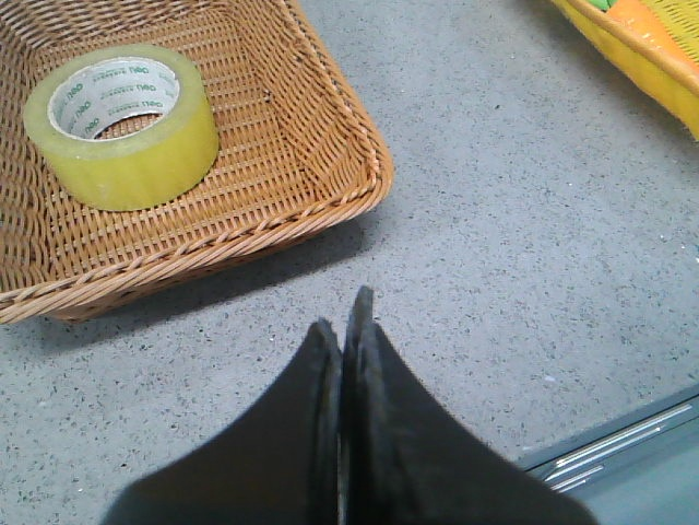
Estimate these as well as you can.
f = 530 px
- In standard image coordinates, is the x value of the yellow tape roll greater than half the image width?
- no
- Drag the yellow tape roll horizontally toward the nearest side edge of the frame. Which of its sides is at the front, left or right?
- left
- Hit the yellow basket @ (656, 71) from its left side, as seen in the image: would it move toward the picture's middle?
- no
